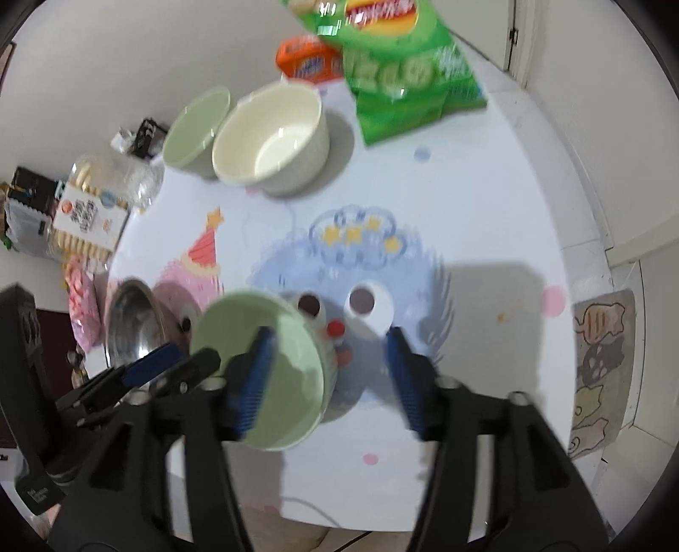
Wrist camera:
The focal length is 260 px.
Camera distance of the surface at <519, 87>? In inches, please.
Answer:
Somewhere near 31.2 in.
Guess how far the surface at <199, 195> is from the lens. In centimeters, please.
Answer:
Roughly 29.2 cm.
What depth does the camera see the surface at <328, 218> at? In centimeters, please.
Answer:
I'd say 22.1 cm.
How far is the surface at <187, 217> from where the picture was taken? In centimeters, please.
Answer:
Close to 29.4 cm.
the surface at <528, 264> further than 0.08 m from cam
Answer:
Yes
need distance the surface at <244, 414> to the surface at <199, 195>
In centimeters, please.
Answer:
Roughly 29.6 cm in a straight line.
